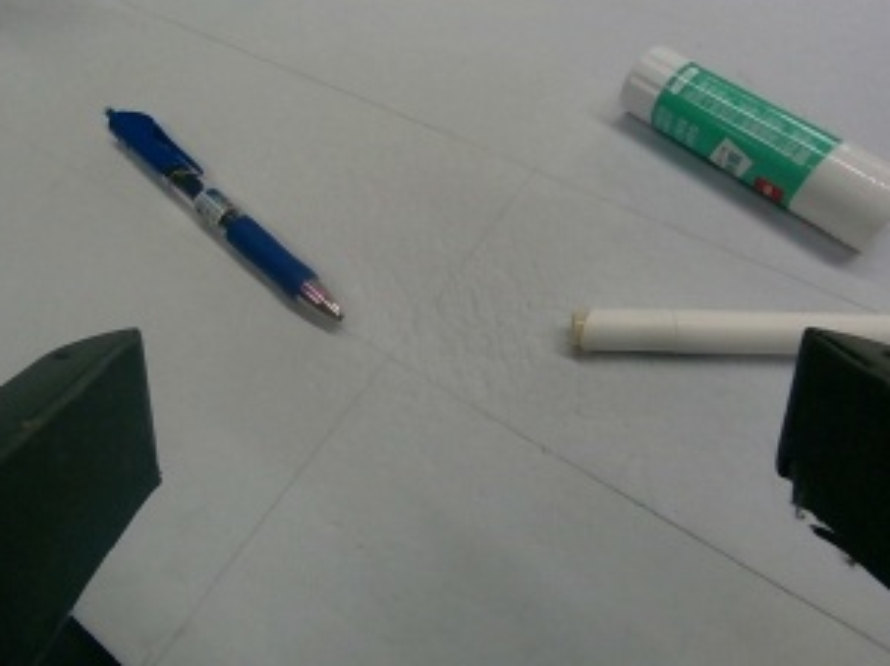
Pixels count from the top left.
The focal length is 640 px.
From this vantage point, how far off is the green label @ (758, 142)?
About 0.208 m.

From this vantage point, how far off is the blue ballpoint pen @ (139, 134)?
About 0.257 m.

From this vantage point, how far off is the white stick @ (608, 331)?
About 0.190 m.

How long is the green label @ (758, 142) from one end to the other?
About 0.055 m.

